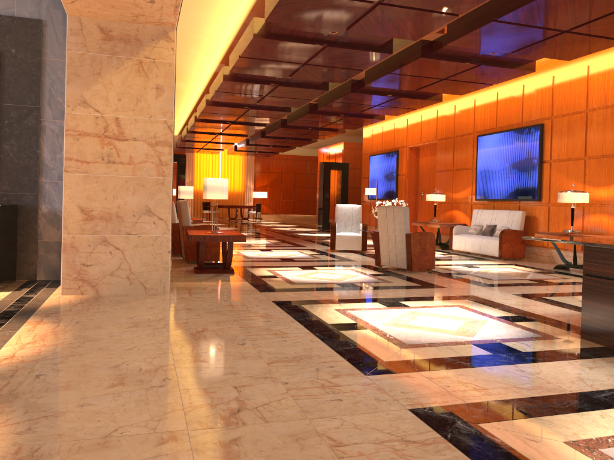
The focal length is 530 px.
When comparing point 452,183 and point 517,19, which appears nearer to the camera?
point 517,19

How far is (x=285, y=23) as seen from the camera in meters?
6.83

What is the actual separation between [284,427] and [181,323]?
207 centimetres

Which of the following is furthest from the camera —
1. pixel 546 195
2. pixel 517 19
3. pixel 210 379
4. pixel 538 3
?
pixel 546 195

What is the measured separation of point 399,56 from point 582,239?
219 inches

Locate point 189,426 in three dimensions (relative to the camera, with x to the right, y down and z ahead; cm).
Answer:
(-51, 94, 228)

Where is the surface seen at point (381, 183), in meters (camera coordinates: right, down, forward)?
(2.32, -0.78, 16.49)

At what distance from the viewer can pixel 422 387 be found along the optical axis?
286 centimetres

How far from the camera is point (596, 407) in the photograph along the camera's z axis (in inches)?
104

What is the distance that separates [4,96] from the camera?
234 inches

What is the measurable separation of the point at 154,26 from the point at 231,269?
10.8 ft

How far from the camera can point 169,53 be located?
215 inches

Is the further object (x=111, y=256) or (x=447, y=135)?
(x=447, y=135)

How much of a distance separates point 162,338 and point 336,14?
14.7 feet

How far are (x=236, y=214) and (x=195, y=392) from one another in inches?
888

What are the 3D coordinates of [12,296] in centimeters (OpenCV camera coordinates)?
(-282, 84, 509)

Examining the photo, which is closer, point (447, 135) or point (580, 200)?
point (580, 200)

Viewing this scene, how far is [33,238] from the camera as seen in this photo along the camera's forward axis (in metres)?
6.06

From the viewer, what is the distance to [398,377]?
3022mm

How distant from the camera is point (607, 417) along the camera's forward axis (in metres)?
2.52

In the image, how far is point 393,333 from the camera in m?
4.05

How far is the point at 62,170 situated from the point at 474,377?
5107 millimetres

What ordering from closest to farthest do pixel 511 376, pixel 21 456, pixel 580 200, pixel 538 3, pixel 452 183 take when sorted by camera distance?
1. pixel 21 456
2. pixel 511 376
3. pixel 538 3
4. pixel 580 200
5. pixel 452 183
